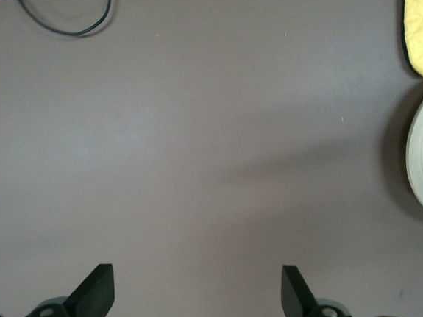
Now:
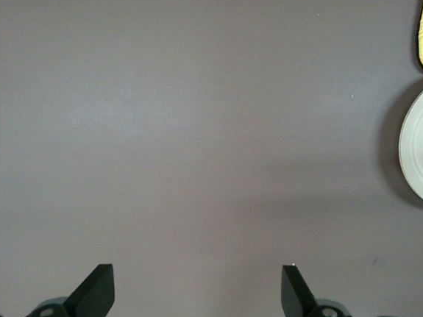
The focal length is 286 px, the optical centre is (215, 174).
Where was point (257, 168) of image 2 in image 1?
[251, 222]
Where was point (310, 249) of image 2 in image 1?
[328, 296]
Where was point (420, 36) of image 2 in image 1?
[407, 38]
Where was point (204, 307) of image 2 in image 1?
out of view
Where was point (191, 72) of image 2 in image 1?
[151, 130]
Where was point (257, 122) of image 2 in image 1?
[240, 171]
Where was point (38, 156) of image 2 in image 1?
out of view
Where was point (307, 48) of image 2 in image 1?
[281, 75]
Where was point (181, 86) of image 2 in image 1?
[143, 149]
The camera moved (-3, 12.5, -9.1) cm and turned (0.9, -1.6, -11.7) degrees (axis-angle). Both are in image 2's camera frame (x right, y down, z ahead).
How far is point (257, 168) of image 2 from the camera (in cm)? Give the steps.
In image 1: (251, 222)
Lens distortion: small
Corrected for the turn = (251, 222) rotated by (-0.9, 1.6, 11.7) degrees = (248, 234)
Disparity in y = 234 - 168 = 66 px
Pixels from centre = 234 - 174 = 60 px
Depth = (focal length * move down - pixels from centre * move ahead) / disparity = (286 * 12.5 - 60 * (-9.1)) / 66 = (3575 - (-546)) / 66 = 4121 / 66 = 62.4 cm
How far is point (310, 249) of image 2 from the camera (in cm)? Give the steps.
In image 1: (328, 296)
Lens distortion: small
Corrected for the turn = (328, 296) rotated by (-0.9, 1.6, 11.7) degrees = (310, 324)
Disparity in y = 324 - 249 = 75 px
Pixels from centre = 324 - 174 = 150 px
Depth = (focal length * move down - pixels from centre * move ahead) / disparity = (286 * 12.5 - 150 * (-9.1)) / 75 = (3575 - (-1365)) / 75 = 4940 / 75 = 65.9 cm
